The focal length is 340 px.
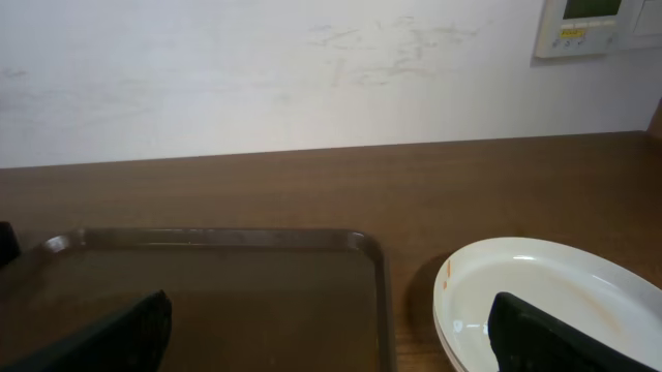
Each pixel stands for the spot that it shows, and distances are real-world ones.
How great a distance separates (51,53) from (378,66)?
551mm

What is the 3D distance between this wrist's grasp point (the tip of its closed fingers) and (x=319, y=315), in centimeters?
22.2

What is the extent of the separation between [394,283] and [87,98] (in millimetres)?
614

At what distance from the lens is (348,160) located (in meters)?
0.583

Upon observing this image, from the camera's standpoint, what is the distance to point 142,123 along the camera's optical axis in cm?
61.5

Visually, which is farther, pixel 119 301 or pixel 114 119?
pixel 114 119

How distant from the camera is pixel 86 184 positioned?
571 millimetres

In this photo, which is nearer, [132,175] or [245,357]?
[245,357]

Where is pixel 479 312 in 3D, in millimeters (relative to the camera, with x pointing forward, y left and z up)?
(287, -130, -110)

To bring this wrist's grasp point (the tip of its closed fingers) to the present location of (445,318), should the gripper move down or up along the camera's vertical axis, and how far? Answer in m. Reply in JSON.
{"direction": "down", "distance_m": 0.076}

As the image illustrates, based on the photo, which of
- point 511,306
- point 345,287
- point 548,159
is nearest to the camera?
point 511,306

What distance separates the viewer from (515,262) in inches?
12.94

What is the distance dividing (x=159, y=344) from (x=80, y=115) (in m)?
0.681

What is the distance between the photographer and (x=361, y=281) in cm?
33.5

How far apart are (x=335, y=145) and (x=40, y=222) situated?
0.471 metres

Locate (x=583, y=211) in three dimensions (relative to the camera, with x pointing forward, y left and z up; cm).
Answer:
(41.5, -32.0, -3.3)

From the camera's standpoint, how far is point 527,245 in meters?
0.330

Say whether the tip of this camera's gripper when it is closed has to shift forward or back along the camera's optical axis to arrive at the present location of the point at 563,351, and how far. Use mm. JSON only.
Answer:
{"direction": "back", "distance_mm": 29}

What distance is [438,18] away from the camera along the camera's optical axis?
21.15 inches

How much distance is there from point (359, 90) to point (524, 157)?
0.983 feet

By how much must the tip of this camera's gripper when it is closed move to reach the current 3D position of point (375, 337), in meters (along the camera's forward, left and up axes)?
(0.184, -0.040, -0.093)

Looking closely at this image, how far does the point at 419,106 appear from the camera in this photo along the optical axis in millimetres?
604

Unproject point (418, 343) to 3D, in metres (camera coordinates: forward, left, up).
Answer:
(0.271, -0.073, -0.129)

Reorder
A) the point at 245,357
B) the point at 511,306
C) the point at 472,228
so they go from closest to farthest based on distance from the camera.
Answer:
the point at 511,306 → the point at 245,357 → the point at 472,228

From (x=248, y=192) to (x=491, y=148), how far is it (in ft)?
1.400

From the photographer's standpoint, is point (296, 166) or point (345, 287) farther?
point (296, 166)

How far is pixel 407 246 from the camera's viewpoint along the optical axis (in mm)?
378
